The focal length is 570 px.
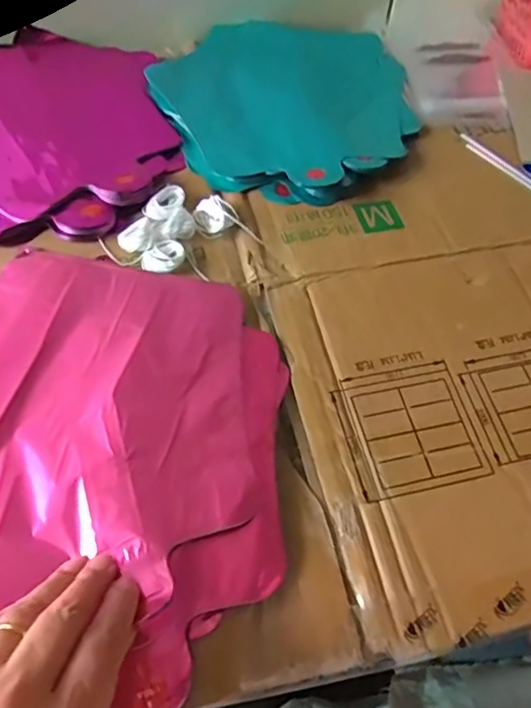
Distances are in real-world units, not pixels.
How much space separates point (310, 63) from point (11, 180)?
307mm

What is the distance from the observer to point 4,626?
0.23 m

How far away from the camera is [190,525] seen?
0.30 metres

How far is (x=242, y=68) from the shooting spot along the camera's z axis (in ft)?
1.76

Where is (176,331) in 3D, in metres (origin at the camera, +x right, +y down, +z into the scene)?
(-0.058, -0.015, 0.370)

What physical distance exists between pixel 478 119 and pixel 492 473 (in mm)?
354

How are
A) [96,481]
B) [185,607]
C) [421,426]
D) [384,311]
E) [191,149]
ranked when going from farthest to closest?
[191,149] > [384,311] > [421,426] > [96,481] > [185,607]

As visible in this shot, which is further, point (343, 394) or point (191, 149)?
point (191, 149)

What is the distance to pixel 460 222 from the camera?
1.460 ft

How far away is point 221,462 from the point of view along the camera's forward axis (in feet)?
1.06

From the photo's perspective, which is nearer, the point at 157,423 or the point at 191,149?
the point at 157,423

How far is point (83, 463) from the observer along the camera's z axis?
319 mm

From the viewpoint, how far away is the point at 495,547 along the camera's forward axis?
0.32 m

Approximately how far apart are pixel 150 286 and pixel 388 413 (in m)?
0.18

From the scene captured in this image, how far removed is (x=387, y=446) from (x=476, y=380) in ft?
0.26

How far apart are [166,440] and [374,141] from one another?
317 mm

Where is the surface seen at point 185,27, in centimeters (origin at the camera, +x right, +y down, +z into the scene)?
(-8.7, -35.6, 61.8)

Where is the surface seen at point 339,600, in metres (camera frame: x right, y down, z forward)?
(0.039, 0.132, 0.304)

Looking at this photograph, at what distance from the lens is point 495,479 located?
342mm

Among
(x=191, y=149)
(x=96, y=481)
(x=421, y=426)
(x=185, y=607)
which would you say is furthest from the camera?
(x=191, y=149)

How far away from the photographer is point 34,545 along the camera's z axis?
0.30 m

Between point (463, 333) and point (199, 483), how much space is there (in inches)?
8.22
